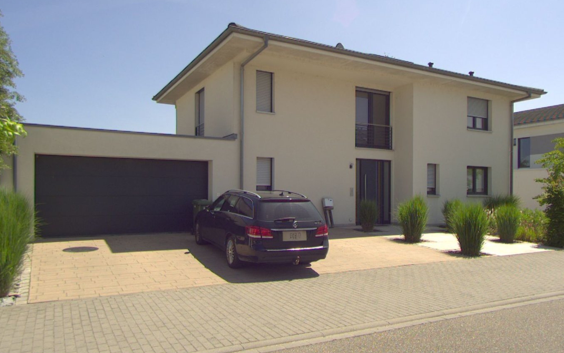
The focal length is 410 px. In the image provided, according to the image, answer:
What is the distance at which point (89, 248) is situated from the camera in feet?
31.6

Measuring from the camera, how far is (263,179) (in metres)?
14.3

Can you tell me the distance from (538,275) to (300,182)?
8190mm

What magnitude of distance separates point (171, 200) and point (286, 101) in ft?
17.1

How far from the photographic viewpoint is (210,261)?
8.79 metres

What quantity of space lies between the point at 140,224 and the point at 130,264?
4.40 metres

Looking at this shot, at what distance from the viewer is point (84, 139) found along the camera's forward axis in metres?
11.3

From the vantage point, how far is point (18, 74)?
9823 millimetres

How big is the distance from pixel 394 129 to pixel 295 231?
10.5 metres

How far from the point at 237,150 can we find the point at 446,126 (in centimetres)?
910

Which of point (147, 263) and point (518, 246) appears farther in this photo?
point (518, 246)

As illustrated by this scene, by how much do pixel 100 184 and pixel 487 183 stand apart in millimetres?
16006

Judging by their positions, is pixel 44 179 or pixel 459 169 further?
pixel 459 169

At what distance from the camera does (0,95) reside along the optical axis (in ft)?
30.0

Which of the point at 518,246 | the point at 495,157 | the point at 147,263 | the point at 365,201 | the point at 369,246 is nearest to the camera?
the point at 147,263

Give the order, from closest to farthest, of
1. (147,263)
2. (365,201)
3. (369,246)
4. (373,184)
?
(147,263) → (369,246) → (365,201) → (373,184)

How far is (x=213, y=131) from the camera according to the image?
14.9 metres

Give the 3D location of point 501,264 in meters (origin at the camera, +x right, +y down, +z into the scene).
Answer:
(4.98, 1.91, 9.42)

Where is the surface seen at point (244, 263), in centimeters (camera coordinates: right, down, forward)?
(-78, 174, 845)

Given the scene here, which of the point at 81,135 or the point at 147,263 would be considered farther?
the point at 81,135

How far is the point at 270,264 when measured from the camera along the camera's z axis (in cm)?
839

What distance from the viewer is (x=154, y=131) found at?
40.3 ft

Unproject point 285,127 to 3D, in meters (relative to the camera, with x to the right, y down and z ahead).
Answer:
(0.13, -1.65, 14.60)
